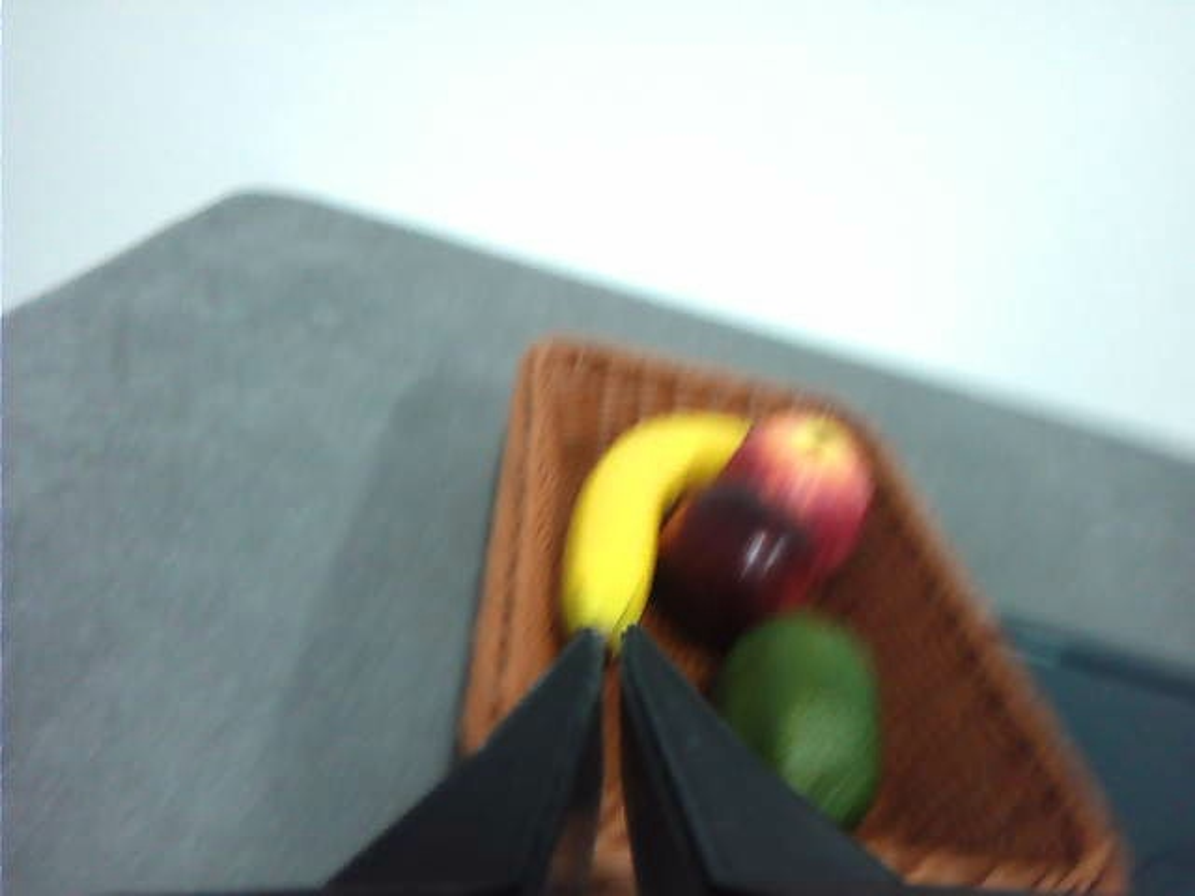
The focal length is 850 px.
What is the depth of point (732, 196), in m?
0.710
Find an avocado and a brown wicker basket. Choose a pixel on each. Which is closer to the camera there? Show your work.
Avocado: pixel (807, 710), depth ≈ 26.5 cm
Brown wicker basket: pixel (990, 745), depth ≈ 29.5 cm
Comparison: 26.5 < 29.5
Closer: avocado
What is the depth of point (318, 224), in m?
0.683
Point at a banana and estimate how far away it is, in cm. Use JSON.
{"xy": [626, 516], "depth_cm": 35.0}
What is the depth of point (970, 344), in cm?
77.3
